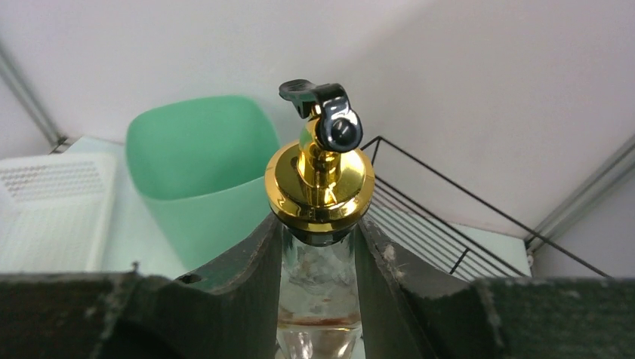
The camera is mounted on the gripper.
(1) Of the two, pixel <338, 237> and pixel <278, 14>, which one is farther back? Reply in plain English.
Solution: It's pixel <278, 14>.
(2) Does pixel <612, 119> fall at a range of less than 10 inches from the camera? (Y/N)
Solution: N
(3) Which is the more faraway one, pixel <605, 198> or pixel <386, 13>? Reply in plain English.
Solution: Pixel <605, 198> lies farther out.
